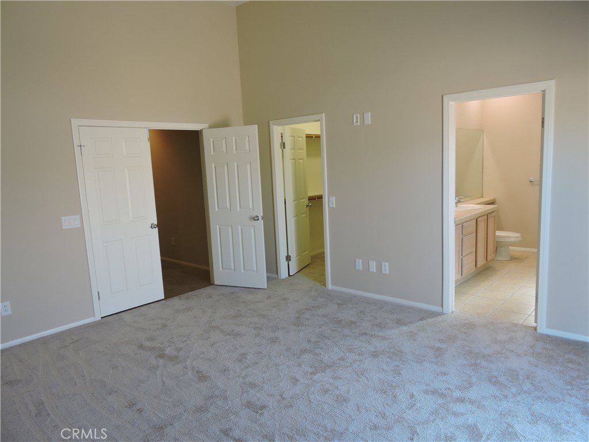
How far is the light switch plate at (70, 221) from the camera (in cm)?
412.3
